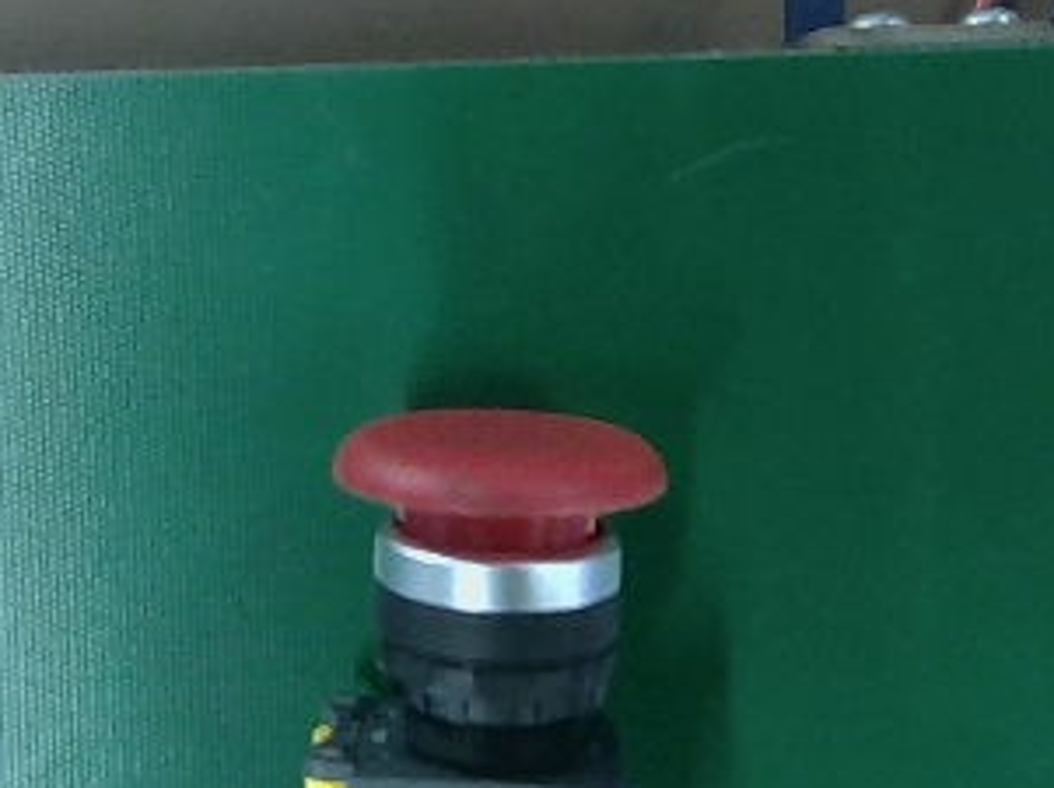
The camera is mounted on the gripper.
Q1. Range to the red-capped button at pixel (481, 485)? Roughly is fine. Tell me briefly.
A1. Estimated at 0.19 m.

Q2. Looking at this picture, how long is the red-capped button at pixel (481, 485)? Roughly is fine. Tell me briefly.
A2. Around 0.04 m, longest side.

